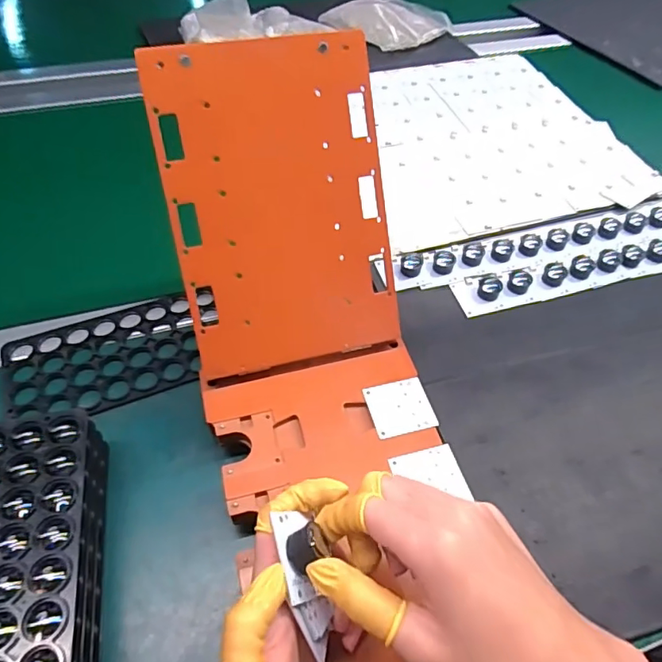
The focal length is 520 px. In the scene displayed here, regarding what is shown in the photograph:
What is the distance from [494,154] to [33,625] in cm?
64.9

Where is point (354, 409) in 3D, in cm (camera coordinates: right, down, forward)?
(1.8, 6.1, 39.7)

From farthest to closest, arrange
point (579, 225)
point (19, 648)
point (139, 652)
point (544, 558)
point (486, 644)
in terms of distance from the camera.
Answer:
1. point (579, 225)
2. point (544, 558)
3. point (139, 652)
4. point (19, 648)
5. point (486, 644)

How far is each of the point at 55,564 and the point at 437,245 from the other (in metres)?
0.438

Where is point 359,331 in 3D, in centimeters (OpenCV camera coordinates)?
(2.3, 0.0, 41.5)

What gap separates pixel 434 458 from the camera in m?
0.373

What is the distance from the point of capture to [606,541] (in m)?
0.368

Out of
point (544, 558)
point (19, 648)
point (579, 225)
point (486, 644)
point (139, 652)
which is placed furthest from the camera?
point (579, 225)

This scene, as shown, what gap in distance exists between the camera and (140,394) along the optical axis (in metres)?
0.436

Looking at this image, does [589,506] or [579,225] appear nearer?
[589,506]

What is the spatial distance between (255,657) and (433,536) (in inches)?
3.64

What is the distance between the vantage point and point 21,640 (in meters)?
0.280

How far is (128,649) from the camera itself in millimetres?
325

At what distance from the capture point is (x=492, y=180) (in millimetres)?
621

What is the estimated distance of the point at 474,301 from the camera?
0.503 m

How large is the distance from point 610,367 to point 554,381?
0.059 meters

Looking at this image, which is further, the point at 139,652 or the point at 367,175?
the point at 367,175

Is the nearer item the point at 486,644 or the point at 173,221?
the point at 486,644

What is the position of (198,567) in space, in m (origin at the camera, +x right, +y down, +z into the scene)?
(-0.093, 0.165, 0.363)

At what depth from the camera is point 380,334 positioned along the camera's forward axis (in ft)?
1.379

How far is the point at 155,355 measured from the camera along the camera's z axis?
456 mm

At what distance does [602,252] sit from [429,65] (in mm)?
434

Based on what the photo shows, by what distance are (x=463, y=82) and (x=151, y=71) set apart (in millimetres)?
562
